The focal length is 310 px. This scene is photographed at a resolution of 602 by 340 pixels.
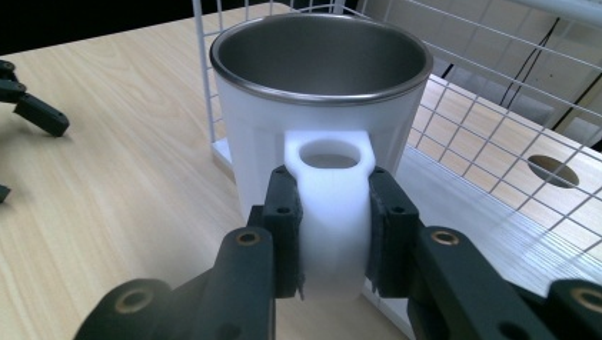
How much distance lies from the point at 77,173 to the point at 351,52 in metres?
0.253

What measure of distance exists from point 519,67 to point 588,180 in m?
1.360

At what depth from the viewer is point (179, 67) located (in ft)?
1.347

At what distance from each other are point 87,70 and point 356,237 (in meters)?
0.441

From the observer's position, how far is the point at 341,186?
82 millimetres

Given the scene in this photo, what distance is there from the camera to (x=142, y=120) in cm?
32.9

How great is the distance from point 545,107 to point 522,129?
1.480 meters

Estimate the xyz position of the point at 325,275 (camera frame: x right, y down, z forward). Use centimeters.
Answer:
(0.6, 2.8, 8.2)

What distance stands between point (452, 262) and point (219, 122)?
30.7 cm

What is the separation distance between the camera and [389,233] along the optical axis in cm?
7.3

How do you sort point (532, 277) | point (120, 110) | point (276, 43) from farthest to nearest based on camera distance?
point (120, 110) > point (532, 277) > point (276, 43)

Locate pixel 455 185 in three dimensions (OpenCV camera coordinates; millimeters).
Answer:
(138, 13, 277)

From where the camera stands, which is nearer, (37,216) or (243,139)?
(243,139)

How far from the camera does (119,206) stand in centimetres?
25.0

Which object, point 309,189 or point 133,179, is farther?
point 133,179

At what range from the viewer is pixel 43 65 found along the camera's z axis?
1.271 ft

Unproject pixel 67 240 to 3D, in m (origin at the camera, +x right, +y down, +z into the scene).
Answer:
(-0.171, 0.052, 0.225)

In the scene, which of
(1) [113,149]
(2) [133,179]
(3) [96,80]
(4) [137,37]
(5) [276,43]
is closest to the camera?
(5) [276,43]

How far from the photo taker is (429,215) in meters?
0.250

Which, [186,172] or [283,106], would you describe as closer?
[283,106]

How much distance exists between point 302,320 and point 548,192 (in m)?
0.275

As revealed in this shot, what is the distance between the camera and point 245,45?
16.3 centimetres

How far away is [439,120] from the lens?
369mm
